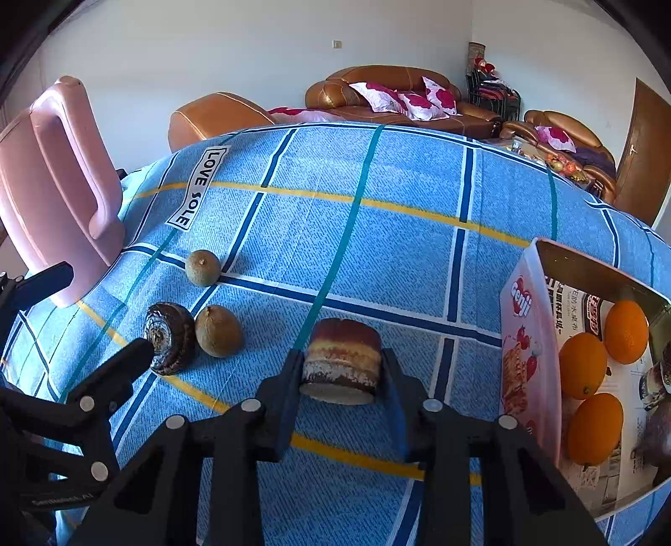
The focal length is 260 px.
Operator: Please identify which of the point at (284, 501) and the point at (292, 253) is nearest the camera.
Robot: the point at (284, 501)
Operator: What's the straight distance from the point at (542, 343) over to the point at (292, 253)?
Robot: ~158 mm
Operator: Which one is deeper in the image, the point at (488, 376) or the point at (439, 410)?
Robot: the point at (488, 376)
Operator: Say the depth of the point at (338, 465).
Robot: ~94 mm
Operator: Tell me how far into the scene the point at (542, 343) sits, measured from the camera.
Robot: ~83 mm
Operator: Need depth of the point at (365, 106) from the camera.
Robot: ~1698 mm
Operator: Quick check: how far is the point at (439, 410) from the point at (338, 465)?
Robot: ~55 mm
